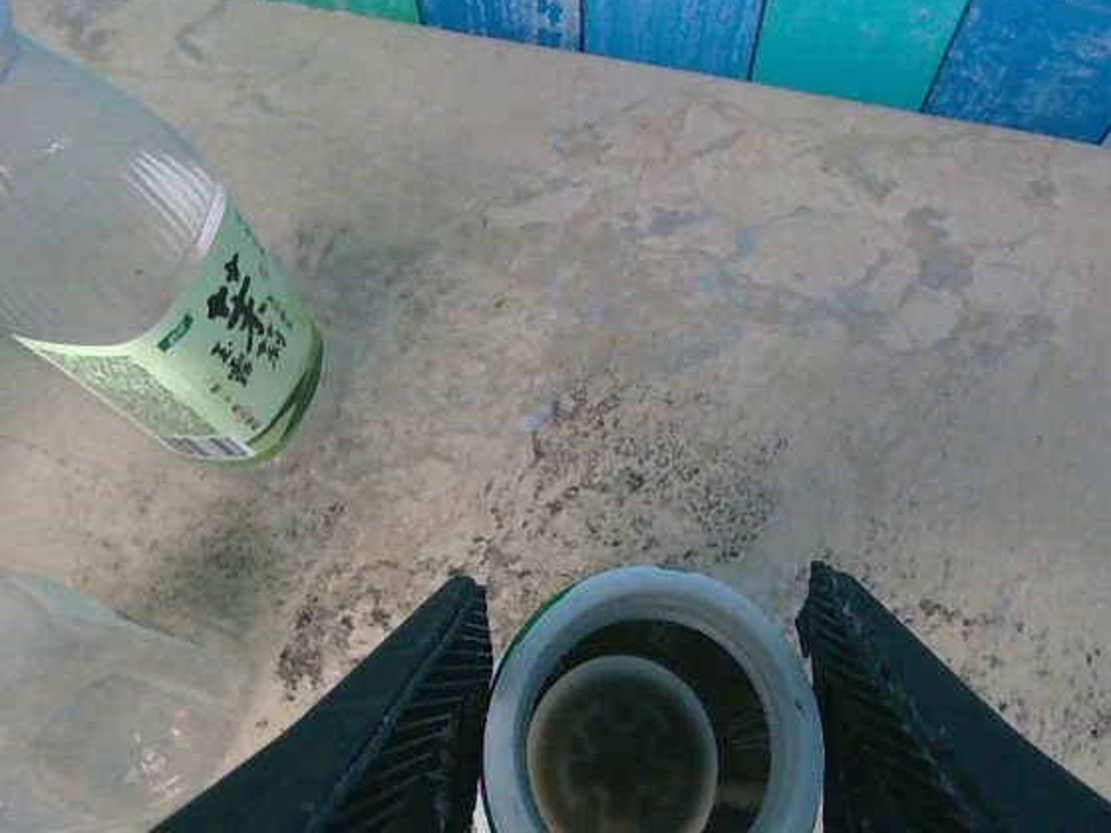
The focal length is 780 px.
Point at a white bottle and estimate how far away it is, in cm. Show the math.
Location: (140, 281)
Endpoints: (42, 356), (197, 156)
Span in pixels = √((197 − 42)² + (356 − 156)²) = 253 px
Real span ≈ 6.4 cm
Distance = focal length × real span ÷ span in pixels = 780 × 6.4 ÷ 253 = 19.7 cm
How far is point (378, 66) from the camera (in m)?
0.407
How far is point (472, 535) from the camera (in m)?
0.290
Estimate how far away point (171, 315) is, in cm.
20.2
